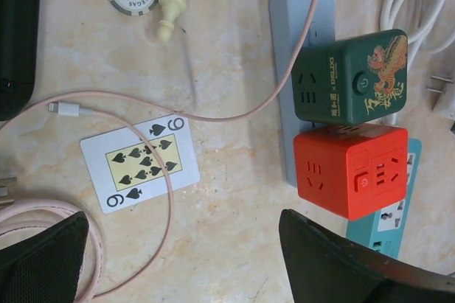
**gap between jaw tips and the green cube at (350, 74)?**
roughly 14.6 cm

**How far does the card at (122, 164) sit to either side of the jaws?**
5.1 cm left

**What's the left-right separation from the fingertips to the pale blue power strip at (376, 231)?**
20.1 cm right

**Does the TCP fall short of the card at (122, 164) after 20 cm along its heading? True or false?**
false

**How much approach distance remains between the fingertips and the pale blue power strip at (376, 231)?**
roughly 9.0 cm

